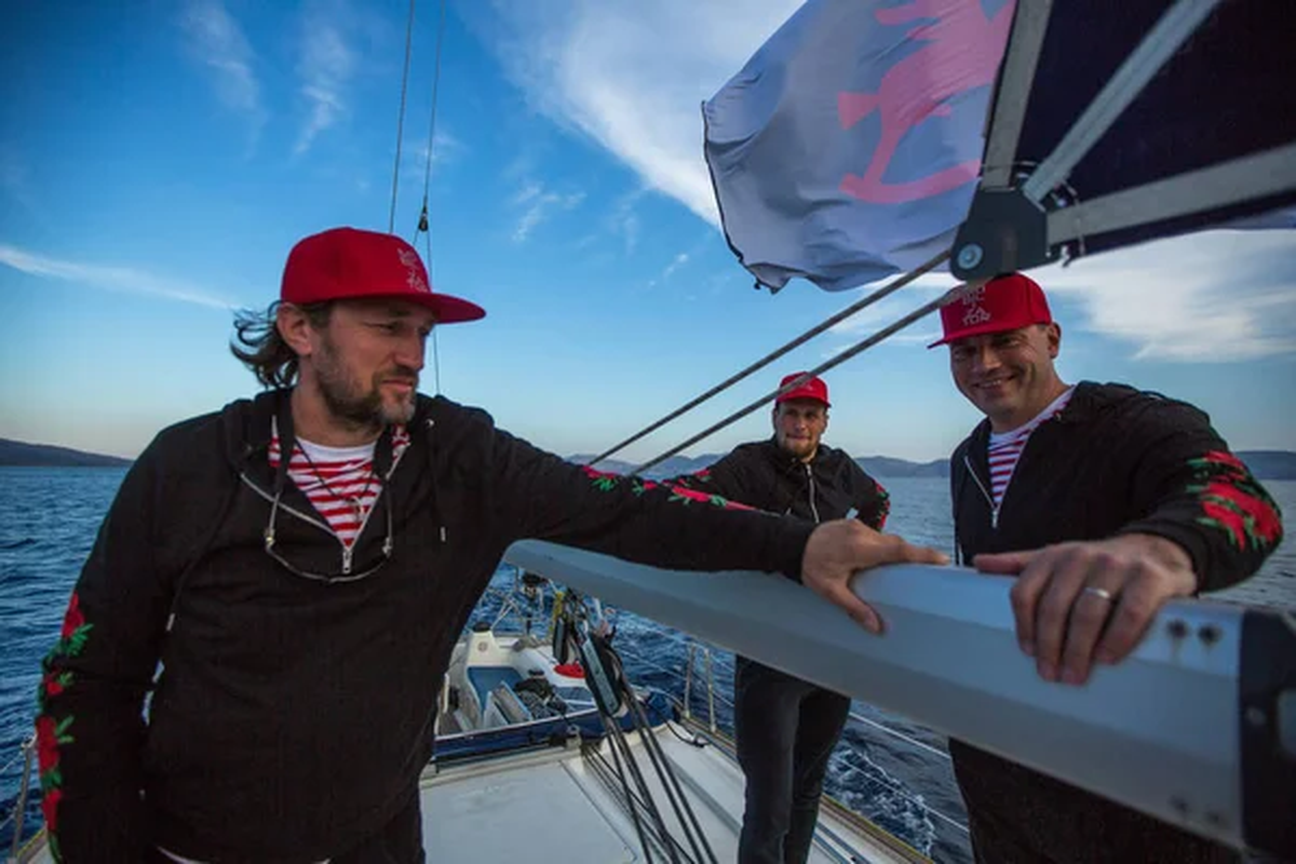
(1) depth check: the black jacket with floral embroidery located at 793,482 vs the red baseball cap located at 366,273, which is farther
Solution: The black jacket with floral embroidery, I'd say.
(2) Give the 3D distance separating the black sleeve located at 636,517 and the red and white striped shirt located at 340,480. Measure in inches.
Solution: roughly 16.7 inches
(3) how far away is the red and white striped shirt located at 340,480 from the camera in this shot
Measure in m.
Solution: I'd estimate 1.128 meters.
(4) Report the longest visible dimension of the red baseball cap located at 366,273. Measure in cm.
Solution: 29.3 centimeters.
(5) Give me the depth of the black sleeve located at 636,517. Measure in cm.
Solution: Roughly 106.9 centimeters from the viewpoint.
